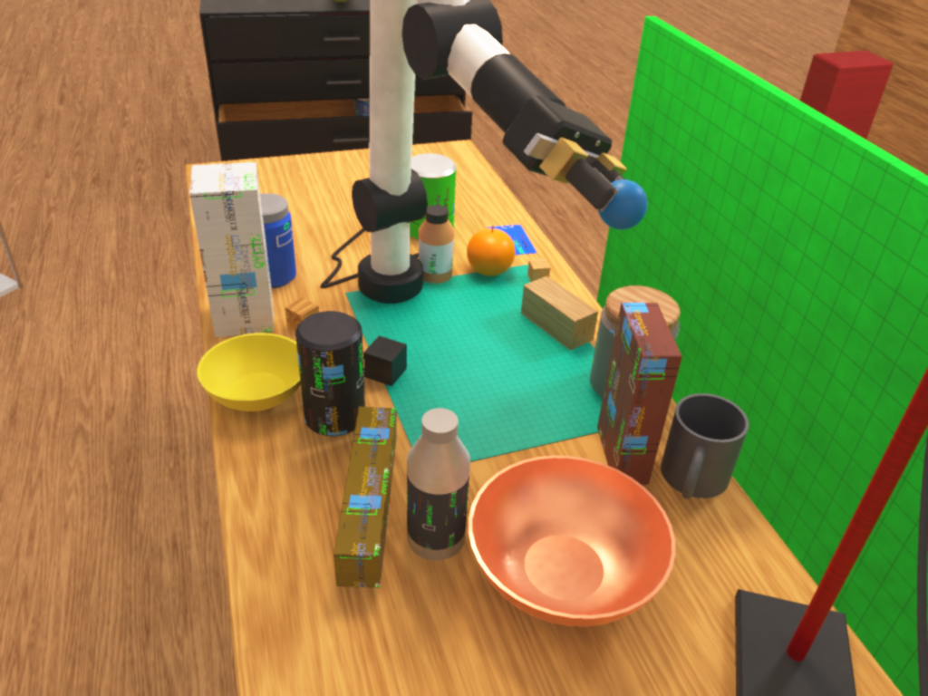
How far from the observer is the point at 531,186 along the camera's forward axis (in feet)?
9.498

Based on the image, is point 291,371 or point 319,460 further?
point 291,371

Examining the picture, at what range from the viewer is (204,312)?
40.51 inches

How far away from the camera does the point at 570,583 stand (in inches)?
28.29

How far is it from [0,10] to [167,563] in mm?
4006

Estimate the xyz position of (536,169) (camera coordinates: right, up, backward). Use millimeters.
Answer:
(59, 148, -667)

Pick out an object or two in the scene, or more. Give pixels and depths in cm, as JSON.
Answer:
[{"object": "bottle", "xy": [438, 488], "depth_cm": 67.9}, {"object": "block", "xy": [559, 313], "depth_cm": 98.6}]

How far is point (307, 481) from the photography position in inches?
31.76

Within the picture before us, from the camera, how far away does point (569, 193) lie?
112.68 inches

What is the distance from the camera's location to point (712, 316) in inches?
55.48

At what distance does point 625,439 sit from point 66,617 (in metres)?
1.156

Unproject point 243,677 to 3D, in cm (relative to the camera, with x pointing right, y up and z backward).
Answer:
(-17.4, -26.0, -63.9)

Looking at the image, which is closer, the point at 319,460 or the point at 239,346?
the point at 319,460

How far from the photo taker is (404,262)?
1049mm

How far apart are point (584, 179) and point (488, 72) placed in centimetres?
14.9

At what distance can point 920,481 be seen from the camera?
1022 millimetres

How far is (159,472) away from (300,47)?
4.263 ft

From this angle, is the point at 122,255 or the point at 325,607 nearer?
the point at 325,607
